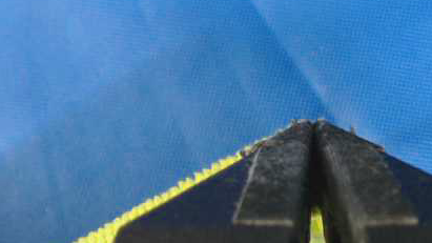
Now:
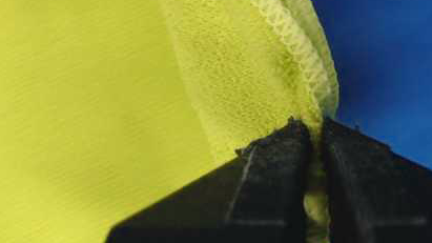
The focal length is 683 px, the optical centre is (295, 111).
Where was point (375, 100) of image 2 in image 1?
out of view
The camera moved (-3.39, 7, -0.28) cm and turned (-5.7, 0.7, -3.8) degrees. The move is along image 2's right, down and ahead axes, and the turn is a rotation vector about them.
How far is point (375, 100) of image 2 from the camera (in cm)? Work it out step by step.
Same point in image 1: out of view, so can't triangulate
Depth by eye ≈ 24.7 cm
